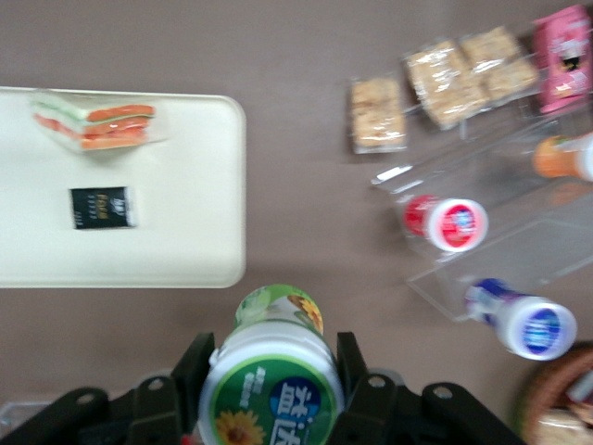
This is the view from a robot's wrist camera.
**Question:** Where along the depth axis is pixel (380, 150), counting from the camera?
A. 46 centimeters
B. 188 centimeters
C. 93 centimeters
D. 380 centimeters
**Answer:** A

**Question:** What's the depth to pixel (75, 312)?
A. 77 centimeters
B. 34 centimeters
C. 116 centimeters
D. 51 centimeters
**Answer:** D

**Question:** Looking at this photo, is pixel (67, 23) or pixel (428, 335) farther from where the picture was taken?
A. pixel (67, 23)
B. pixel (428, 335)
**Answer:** B

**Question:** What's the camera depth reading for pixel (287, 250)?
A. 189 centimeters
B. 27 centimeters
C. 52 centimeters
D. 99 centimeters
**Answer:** C

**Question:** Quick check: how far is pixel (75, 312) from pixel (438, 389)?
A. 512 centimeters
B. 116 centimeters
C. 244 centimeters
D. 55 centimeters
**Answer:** D

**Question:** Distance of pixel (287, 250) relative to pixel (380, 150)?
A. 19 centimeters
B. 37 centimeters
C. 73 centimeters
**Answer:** A

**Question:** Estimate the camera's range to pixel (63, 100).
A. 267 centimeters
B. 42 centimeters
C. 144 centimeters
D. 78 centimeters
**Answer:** B

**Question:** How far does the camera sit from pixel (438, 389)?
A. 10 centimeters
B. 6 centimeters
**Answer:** A

